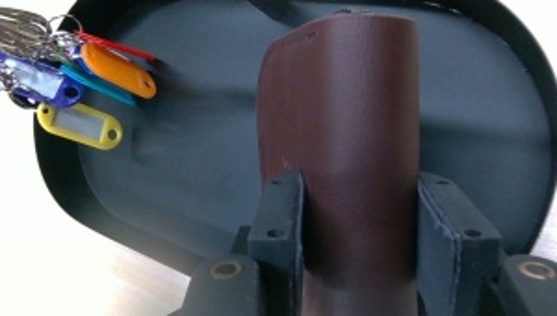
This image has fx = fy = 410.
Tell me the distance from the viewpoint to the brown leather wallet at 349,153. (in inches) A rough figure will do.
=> 3in
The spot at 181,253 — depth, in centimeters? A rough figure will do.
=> 24cm
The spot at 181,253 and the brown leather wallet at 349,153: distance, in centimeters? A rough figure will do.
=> 17cm
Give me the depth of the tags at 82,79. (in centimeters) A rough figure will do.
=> 23cm
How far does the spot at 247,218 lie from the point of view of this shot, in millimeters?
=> 215mm
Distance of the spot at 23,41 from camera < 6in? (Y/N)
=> N
